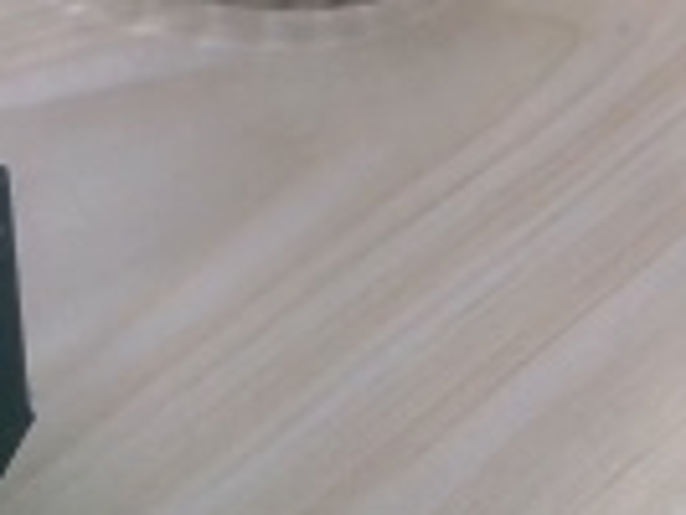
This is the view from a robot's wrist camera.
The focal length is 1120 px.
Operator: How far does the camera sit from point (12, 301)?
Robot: Looks like 10.0 centimeters.
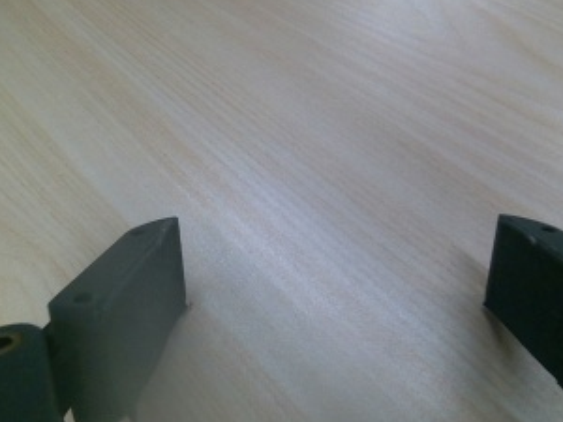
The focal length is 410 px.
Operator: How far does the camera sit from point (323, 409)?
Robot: Looks like 8.9 centimeters.
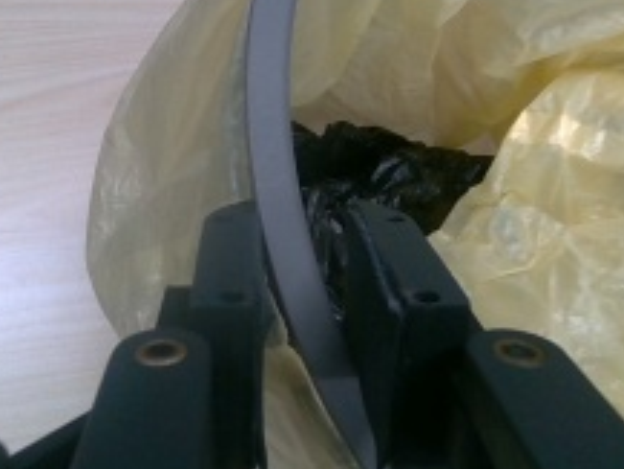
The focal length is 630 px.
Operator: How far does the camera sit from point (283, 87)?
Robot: Looks like 10.8 centimeters.
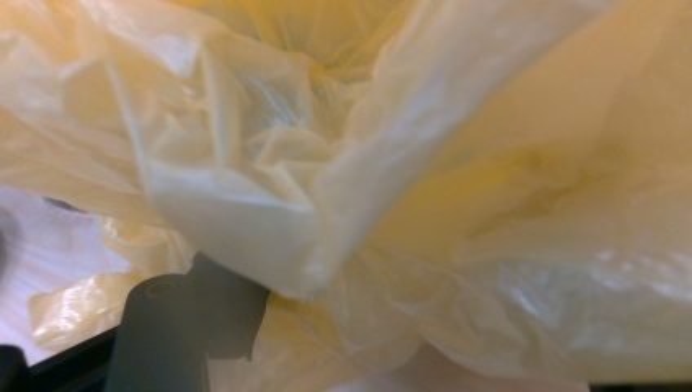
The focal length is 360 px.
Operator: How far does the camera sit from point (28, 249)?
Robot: Looks like 23.6 centimeters.
